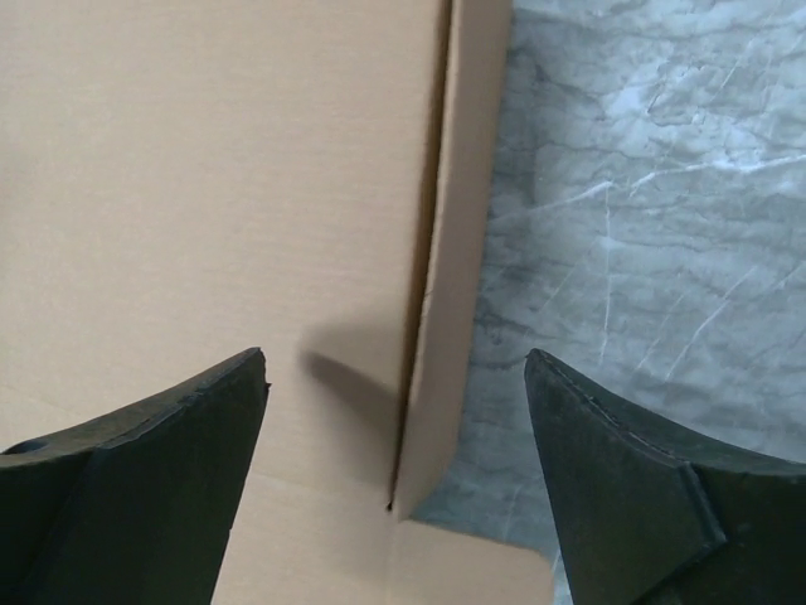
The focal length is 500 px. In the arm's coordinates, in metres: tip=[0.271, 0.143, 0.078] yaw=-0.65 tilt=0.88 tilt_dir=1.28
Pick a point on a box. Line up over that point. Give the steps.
Box: pixel (236, 175)
Going straight down, the gripper lands at: (395, 360)
Offset right in the picture: about -0.056 m
Offset up in the picture: about 0.058 m
Picture right, in the arm's axes = (cos(yaw), sin(yaw)) = (cos(-0.65), sin(-0.65)) = (0.796, -0.605)
Picture up, in the arm's axes = (-sin(yaw), cos(yaw)) = (0.605, 0.796)
Move = offset right * picture right + offset up * picture up = -0.056 * (0.796, -0.605) + 0.058 * (0.605, 0.796) = (-0.009, 0.080) m
Target = tip + move = (0.271, 0.143) + (-0.009, 0.080) = (0.262, 0.223) m
Distance to move = sqrt((-0.009)^2 + 0.080^2) = 0.081 m
Lined up already (within 0.02 m)? 0.081 >= 0.02, so no
